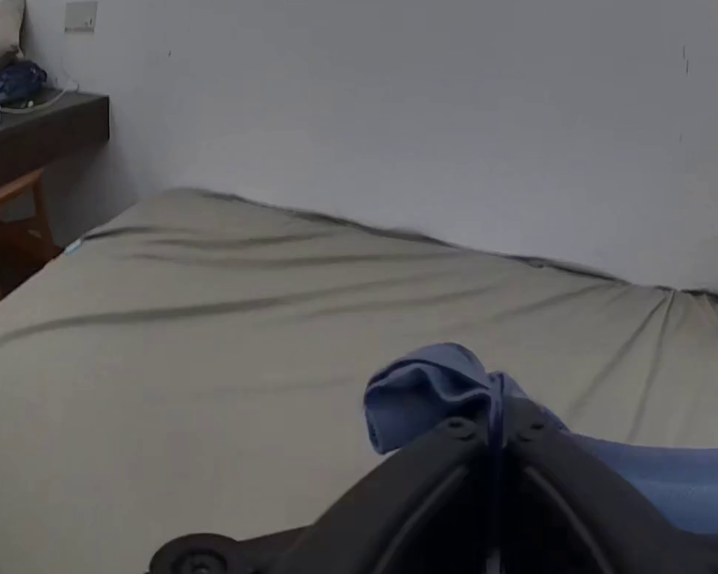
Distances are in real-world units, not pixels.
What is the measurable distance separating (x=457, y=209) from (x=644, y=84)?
581mm

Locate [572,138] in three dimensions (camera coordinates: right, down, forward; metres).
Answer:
(0.505, -0.359, 0.870)

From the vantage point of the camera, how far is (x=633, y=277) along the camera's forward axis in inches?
40.08

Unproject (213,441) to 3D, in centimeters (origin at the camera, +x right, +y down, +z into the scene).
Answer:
(-20.8, 20.9, 54.7)

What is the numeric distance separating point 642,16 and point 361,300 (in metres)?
0.923

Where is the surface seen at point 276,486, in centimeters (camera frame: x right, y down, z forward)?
(-11.7, 25.0, 50.2)

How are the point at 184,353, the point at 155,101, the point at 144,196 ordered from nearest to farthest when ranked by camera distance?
the point at 184,353
the point at 155,101
the point at 144,196

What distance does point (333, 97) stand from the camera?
3.187 feet

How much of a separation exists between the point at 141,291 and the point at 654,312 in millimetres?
1181

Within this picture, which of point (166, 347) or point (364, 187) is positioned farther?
point (364, 187)

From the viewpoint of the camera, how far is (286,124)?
40.88 inches

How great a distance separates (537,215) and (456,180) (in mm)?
232

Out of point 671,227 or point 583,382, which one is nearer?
point 583,382

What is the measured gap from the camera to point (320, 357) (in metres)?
0.705

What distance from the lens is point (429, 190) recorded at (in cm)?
103.5

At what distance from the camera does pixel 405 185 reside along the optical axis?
1044 mm

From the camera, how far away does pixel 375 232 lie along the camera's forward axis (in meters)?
1.103

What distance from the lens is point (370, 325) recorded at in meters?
0.789

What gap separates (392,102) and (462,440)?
3.186 ft

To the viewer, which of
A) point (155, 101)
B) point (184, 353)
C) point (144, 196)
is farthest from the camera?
point (144, 196)

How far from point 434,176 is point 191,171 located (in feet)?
2.361

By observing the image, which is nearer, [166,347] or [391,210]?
[166,347]

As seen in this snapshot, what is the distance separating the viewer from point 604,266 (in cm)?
102.4
